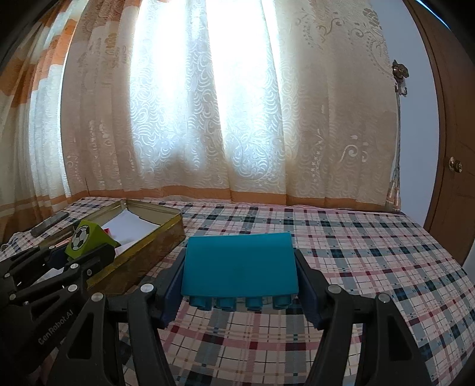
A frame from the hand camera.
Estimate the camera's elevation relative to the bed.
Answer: Approximately 0.179 m.
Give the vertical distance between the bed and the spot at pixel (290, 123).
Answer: Approximately 0.207 m.
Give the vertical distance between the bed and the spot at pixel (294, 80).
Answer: Approximately 0.315 m.
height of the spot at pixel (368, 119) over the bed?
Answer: Approximately 0.243 m.
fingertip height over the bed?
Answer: Approximately 0.096 m.
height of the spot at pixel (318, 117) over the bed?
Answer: Approximately 0.226 m.
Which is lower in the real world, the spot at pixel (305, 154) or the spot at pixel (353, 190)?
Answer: The spot at pixel (353, 190).
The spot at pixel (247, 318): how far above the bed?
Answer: Approximately 0.000 m.
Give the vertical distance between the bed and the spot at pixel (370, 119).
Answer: Approximately 0.244 m.
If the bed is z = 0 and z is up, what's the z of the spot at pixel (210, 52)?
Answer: Approximately 0.395 m.
